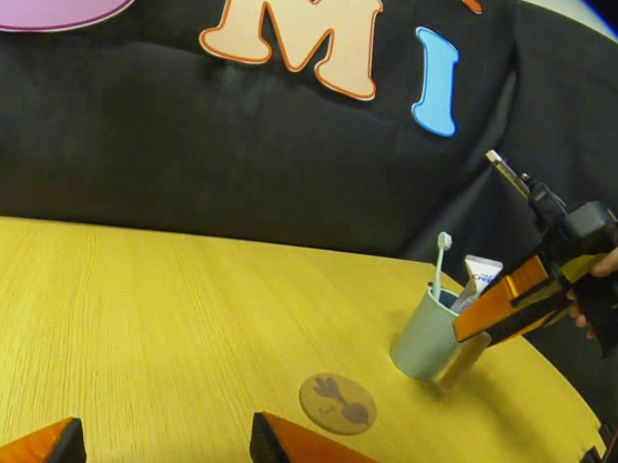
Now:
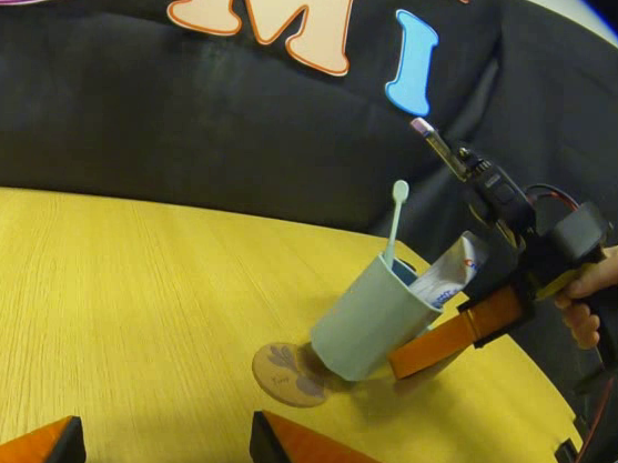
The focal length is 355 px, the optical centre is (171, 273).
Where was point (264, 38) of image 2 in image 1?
[294, 65]
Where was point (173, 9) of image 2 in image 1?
[205, 37]
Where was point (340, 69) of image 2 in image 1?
[367, 93]
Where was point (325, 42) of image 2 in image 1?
[352, 66]
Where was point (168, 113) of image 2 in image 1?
[204, 145]
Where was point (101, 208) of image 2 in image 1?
[141, 240]
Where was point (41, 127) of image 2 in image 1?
[79, 159]
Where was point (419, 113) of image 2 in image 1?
[446, 134]
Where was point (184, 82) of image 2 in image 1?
[218, 112]
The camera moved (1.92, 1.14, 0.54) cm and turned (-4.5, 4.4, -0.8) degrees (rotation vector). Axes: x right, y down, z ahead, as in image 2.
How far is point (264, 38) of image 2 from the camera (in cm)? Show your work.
In image 1: (294, 65)
Lens distortion: too large to triangulate
Depth by eye ~ 41.7 cm
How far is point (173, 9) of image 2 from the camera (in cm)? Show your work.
In image 1: (205, 37)
Lens distortion: too large to triangulate
Depth by eye ~ 35.9 cm
